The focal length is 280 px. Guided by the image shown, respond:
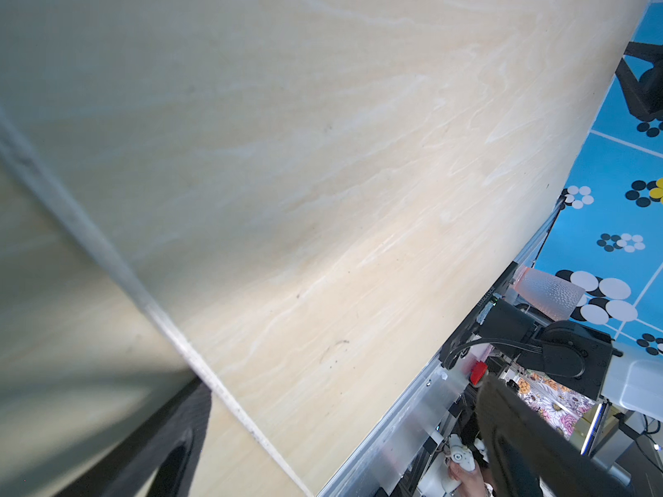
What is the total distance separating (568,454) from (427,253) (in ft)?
0.402

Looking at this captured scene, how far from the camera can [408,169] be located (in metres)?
0.119

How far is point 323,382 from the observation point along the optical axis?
0.161m

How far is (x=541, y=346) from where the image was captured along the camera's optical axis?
35.7cm

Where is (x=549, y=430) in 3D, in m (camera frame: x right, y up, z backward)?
(0.055, -0.043, -0.071)

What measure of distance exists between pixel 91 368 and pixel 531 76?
239 mm

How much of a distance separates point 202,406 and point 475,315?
0.390 metres

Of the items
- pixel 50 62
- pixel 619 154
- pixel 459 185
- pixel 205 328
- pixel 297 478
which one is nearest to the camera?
pixel 50 62

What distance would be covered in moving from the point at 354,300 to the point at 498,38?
131 mm

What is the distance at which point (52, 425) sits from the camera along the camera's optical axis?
7.0 cm

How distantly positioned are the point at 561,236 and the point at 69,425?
766 mm

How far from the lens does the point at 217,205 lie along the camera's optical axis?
6.8 centimetres

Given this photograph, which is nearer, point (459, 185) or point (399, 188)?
point (399, 188)

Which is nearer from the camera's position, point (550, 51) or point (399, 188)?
point (399, 188)

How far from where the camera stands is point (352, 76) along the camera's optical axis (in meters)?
0.076

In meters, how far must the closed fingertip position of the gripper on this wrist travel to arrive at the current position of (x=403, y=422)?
0.375

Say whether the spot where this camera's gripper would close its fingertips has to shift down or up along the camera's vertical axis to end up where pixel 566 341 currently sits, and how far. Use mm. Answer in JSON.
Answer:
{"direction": "down", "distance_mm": 63}

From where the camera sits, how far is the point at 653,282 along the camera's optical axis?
19.59 inches

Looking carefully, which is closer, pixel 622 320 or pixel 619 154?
pixel 619 154

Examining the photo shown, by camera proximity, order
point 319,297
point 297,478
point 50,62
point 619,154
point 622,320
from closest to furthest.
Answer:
1. point 50,62
2. point 319,297
3. point 297,478
4. point 619,154
5. point 622,320

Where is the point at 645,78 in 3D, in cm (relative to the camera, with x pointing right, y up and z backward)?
(35.2, 17.8, -29.2)

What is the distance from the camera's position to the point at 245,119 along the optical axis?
0.063 metres

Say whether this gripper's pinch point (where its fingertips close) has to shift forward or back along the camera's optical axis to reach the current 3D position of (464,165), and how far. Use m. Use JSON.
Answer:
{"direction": "forward", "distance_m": 0.058}

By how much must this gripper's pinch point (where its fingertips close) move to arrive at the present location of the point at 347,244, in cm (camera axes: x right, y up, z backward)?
(0.5, 4.7, -1.7)

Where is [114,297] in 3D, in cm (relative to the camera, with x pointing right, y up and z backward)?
(-4.8, -1.0, -6.4)

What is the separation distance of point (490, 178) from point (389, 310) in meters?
0.115

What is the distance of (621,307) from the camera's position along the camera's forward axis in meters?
0.555
